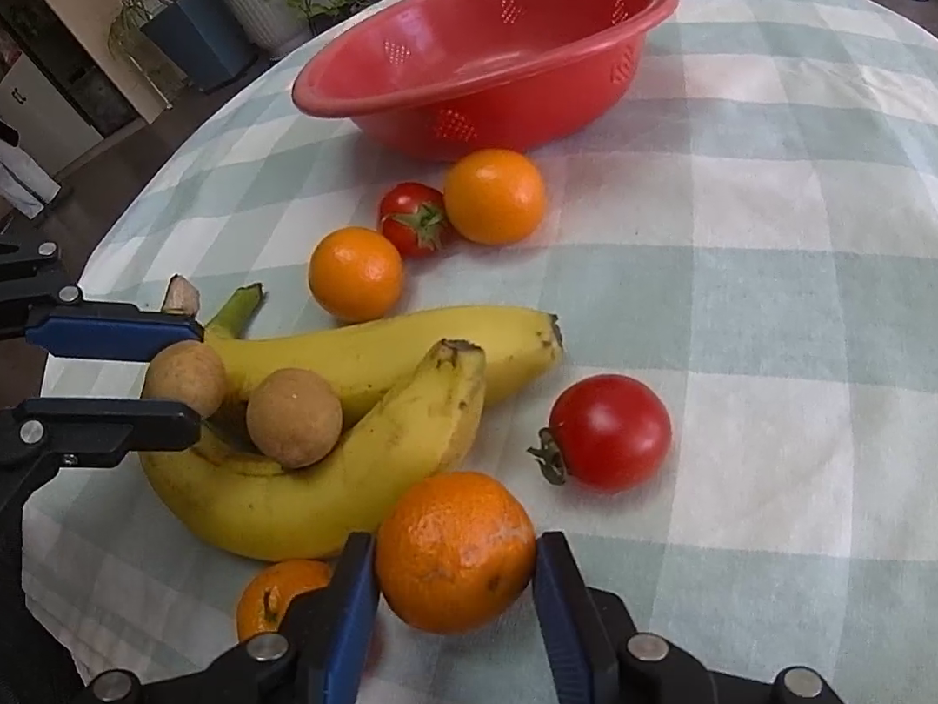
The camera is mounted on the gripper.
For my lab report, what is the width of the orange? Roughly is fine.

3 cm

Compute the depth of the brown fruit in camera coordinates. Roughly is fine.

14 cm

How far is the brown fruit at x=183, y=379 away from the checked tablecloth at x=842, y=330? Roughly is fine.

20 cm

